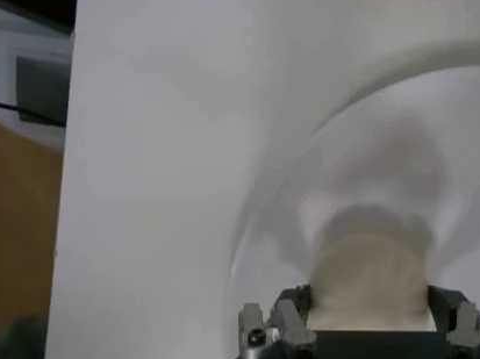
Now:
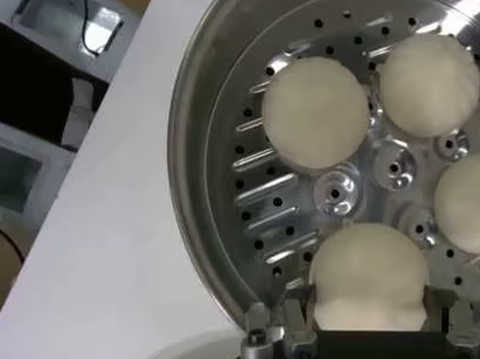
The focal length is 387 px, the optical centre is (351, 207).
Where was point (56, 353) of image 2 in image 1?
[163, 136]
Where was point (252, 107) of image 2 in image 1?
out of view
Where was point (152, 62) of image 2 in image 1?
out of view
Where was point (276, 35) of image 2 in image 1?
out of view
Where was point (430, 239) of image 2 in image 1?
out of view
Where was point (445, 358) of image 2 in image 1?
on the gripper
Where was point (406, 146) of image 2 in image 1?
out of view
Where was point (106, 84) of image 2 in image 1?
out of view
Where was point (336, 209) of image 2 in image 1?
out of view
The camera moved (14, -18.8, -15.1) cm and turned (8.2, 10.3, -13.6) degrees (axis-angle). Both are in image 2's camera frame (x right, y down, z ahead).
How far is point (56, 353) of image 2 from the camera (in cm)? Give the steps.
Same point in image 1: (163, 136)
Lens distortion: small
With the camera's turn undone = (163, 136) rotated by (-8.2, -10.3, 13.6) degrees = (93, 133)
Parallax in y = 133 - 353 = -220 px
Pixels from centre = 133 - 207 = -74 px
Depth = (focal length * move down - pixels from centre * move ahead) / parallax = (387 * (-18.8) - (-74) * (-15.1)) / (-220) = (-7275.6 - 1117.4) / (-220) = -8393 / (-220) = 38.1 cm
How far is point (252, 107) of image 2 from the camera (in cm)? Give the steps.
Same point in image 1: out of view, so can't triangulate
Estimated depth ~ 28.1 cm
